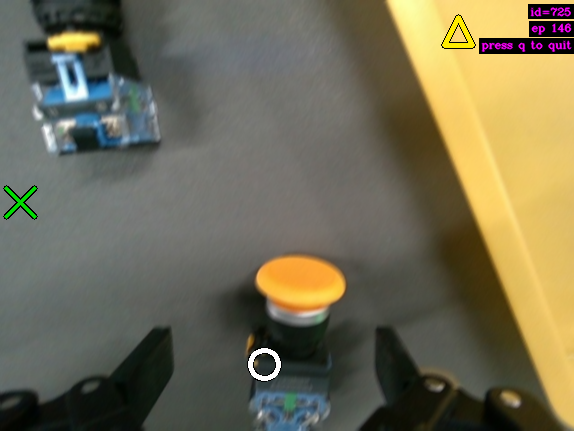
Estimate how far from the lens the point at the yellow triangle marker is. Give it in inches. 5.8
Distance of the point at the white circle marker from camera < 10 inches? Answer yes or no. Yes
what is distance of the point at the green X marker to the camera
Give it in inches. 6.2
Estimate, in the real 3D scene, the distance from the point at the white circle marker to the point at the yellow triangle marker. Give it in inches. 6.6
